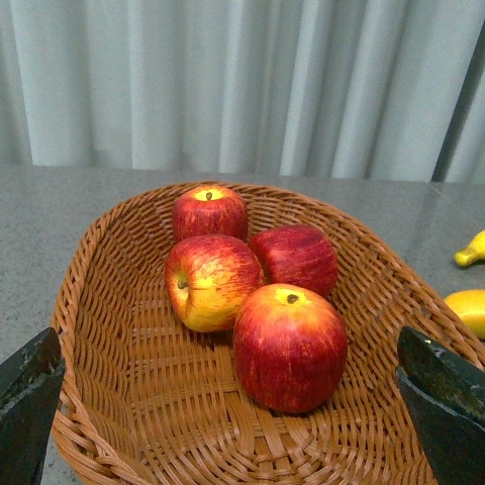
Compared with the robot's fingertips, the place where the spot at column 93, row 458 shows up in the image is lower.
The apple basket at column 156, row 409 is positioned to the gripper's left.
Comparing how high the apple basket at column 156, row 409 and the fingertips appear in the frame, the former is lower.
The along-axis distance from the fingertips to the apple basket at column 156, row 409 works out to 84 mm.
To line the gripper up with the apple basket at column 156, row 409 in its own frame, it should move 27 mm to the left and 136 mm down.
